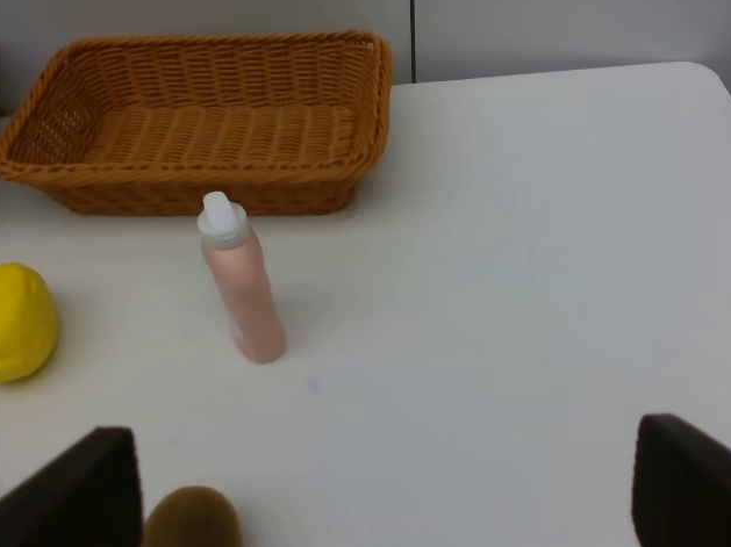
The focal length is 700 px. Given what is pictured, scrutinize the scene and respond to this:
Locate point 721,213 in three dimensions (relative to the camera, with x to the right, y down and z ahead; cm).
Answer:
(26.0, -4.4, 52.0)

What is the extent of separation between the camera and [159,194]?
540 mm

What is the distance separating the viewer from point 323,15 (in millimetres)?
663

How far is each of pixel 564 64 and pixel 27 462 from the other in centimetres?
58.0

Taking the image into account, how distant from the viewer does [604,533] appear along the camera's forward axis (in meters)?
0.368

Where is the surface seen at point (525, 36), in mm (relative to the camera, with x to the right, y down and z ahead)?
(153, -226, 676)

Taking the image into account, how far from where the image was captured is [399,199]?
562 mm

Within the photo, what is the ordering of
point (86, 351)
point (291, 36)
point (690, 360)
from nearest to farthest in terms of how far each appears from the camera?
point (690, 360) < point (86, 351) < point (291, 36)

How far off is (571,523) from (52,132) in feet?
1.662

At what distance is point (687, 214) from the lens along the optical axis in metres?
0.522

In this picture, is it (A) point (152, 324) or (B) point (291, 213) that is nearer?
(A) point (152, 324)

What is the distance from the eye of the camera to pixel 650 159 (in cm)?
56.7

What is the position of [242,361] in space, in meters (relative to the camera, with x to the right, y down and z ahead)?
(-0.082, 0.059, 0.465)

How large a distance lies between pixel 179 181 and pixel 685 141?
1.325 ft

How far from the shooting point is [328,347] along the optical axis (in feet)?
1.530

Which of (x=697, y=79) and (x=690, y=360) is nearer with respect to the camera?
(x=690, y=360)

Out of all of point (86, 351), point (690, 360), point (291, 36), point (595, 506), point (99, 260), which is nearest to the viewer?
point (595, 506)

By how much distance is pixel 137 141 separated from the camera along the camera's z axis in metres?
0.646

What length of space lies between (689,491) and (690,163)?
519mm

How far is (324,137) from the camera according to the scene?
62.7 cm

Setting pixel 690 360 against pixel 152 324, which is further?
pixel 152 324

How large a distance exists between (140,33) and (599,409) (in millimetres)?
539

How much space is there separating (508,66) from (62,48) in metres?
0.418
